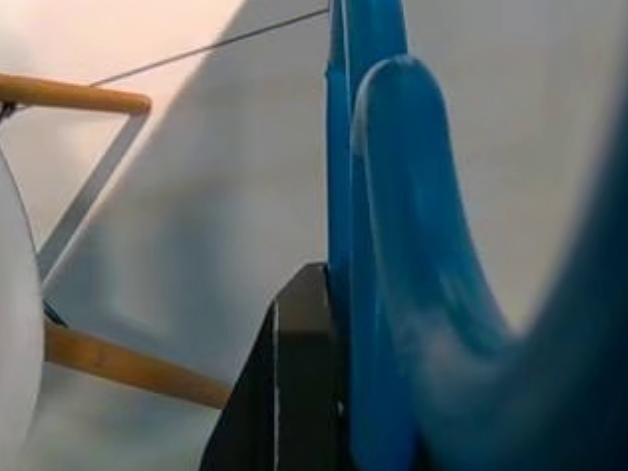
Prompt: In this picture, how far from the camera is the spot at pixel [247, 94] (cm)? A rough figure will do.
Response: ~81 cm

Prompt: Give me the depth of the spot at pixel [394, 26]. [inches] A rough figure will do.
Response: ~4 in

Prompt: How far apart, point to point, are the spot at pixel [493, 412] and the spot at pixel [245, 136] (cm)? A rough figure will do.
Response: ~74 cm

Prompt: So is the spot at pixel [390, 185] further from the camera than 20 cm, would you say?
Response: No

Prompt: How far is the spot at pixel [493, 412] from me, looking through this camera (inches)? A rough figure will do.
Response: ~3 in

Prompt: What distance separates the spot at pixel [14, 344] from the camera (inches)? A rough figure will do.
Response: ~14 in

